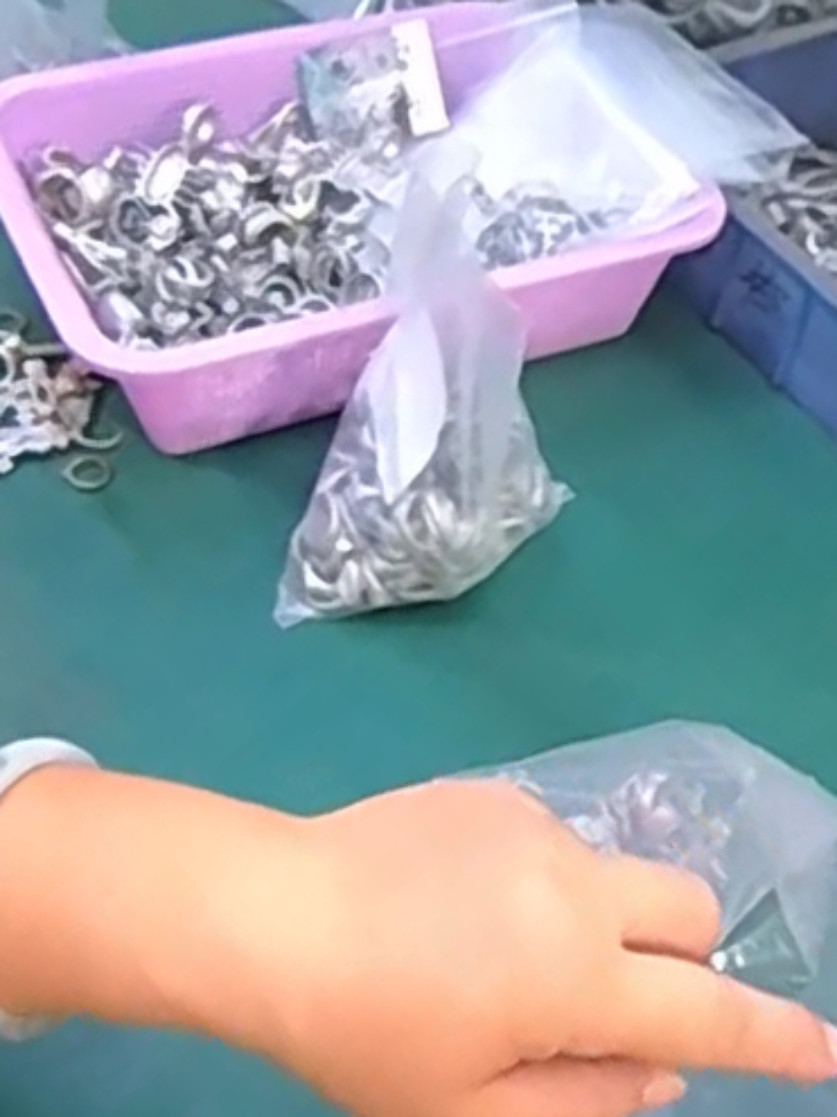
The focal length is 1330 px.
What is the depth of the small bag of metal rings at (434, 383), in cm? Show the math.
Edge pixels: (457, 181), (315, 619)
Physical size ≈ 17.4 cm
Size in pixels = √((457 − 315)² + (619 − 181)²) = 460 px
Depth = focal length × physical size / size in pixels = 1330 × 17.4 / 460 = 50.3 cm
